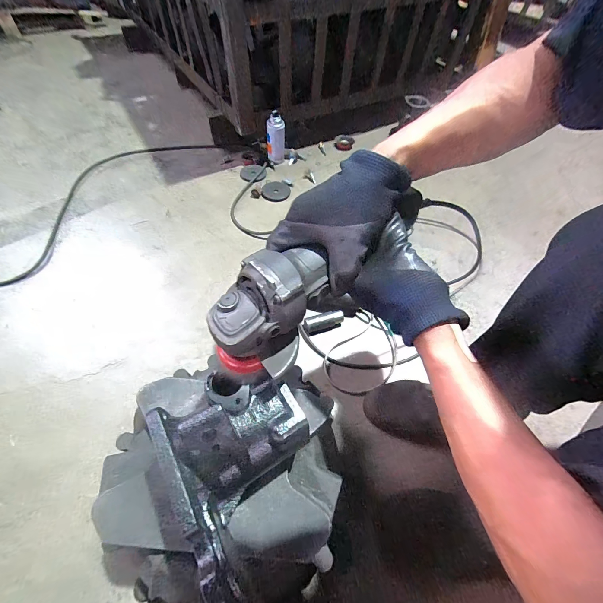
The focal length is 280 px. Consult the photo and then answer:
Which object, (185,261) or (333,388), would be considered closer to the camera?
(333,388)

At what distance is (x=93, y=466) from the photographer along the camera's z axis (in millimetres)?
487

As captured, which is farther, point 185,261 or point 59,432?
point 185,261

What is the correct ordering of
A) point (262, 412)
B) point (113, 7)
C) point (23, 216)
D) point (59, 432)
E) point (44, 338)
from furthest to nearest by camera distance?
1. point (113, 7)
2. point (23, 216)
3. point (44, 338)
4. point (59, 432)
5. point (262, 412)

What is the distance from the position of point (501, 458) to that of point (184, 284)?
67.7cm

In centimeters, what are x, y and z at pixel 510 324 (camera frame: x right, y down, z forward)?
(24.3, 2.6, 33.1)

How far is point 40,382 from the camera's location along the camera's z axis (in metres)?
0.561

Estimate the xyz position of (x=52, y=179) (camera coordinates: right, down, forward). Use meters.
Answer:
(-0.812, -0.397, 0.926)

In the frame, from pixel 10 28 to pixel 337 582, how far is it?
9.488ft

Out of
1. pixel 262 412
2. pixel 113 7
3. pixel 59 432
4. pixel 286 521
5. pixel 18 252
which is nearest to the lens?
pixel 262 412

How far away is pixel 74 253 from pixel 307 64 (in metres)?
0.894

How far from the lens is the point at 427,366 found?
247 mm

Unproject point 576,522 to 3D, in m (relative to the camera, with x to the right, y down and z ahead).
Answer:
(0.169, 0.136, 0.174)

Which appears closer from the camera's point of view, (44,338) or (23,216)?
(44,338)

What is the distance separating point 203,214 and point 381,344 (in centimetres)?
64.5

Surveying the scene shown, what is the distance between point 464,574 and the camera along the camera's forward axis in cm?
42.9

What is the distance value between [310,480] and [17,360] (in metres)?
0.642

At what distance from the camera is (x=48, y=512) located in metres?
0.451

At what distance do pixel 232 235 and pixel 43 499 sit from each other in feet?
2.163

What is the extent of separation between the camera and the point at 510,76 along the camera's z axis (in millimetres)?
266

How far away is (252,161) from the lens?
99.7cm

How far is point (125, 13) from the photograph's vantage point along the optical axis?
180.0cm

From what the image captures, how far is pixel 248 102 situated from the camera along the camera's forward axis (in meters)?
0.866
